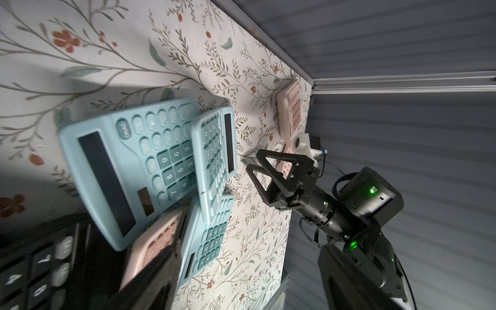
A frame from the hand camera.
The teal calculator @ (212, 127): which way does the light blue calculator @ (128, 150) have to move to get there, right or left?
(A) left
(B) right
B

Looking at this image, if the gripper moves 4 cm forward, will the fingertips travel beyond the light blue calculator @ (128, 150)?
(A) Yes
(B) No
B

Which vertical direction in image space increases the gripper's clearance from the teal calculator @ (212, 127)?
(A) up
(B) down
B

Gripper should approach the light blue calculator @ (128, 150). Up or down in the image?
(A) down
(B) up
B

